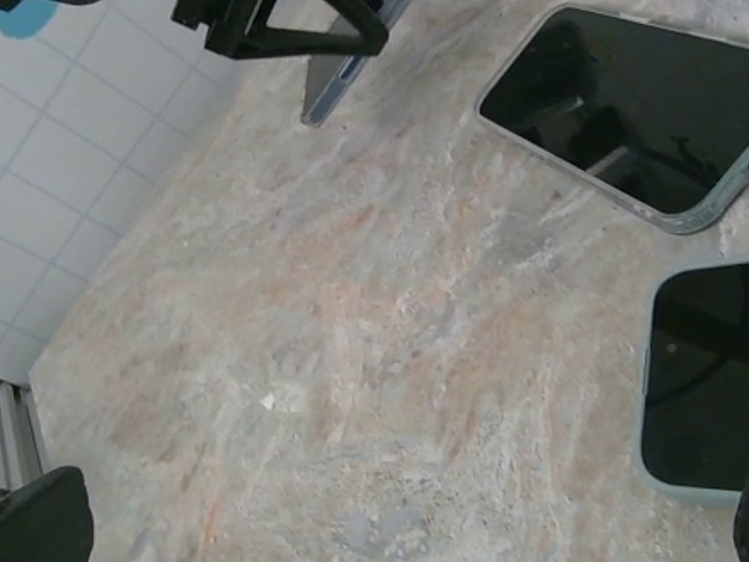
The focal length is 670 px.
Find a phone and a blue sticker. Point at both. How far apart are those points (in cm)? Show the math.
Phone: at (664, 116), depth ≈ 25.6 cm
Blue sticker: at (29, 17), depth ≈ 66.6 cm
Difference in the image plane ≈ 51.2 cm
Depth difference = 66.6 − 25.6 = 41.0 cm
Straight-line distance = √(difference in the image plane² + depth difference²) = √(51.2² + 41.0²) = 65.6 cm
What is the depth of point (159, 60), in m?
0.74
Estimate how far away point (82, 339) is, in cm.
62.0
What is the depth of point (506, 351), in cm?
26.6
